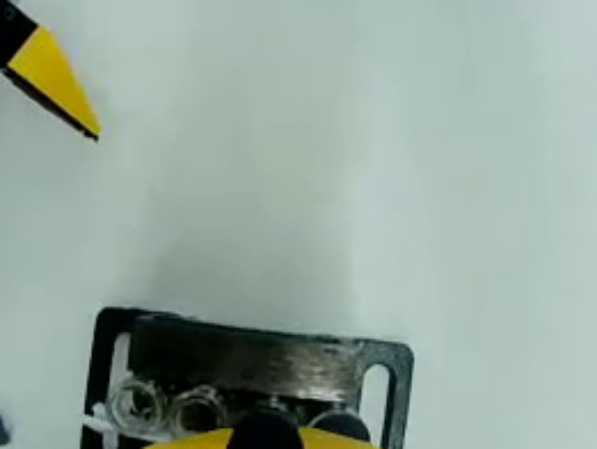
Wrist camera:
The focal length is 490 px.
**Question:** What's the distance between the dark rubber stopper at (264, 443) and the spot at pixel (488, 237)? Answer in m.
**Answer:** I get 0.150 m.

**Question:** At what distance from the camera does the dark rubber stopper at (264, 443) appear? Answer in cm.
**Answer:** 11.8 cm or so.

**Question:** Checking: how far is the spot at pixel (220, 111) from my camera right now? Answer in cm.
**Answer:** The camera is 23.1 cm from the spot at pixel (220, 111).

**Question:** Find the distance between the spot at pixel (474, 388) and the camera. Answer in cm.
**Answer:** It's 20.2 cm away.

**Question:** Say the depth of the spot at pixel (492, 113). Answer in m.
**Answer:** Around 0.234 m.

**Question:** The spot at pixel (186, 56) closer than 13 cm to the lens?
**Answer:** No.

